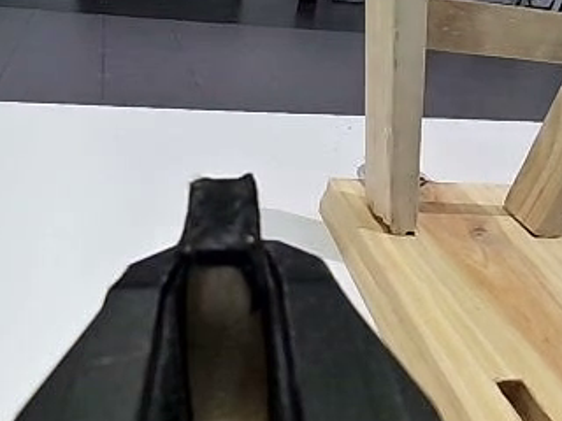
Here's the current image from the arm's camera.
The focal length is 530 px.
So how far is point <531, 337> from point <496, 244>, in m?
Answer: 0.079 metres
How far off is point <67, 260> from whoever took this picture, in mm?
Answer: 259 millimetres
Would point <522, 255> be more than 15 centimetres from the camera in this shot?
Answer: Yes
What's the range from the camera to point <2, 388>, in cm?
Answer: 18.9 centimetres
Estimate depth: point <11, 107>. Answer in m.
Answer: 0.407 metres
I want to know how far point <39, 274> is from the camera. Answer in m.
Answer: 0.246 metres
